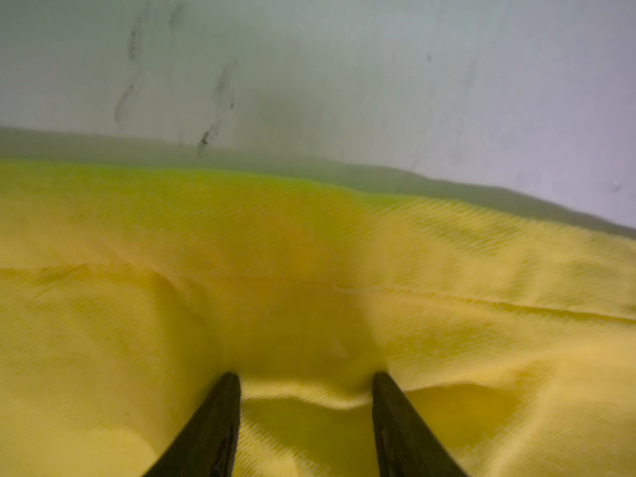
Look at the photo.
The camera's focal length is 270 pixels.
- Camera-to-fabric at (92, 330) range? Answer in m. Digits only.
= 0.079
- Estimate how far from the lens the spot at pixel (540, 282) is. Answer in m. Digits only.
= 0.088
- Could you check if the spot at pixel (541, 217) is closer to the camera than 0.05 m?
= no
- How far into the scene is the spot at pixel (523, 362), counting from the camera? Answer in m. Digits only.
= 0.092
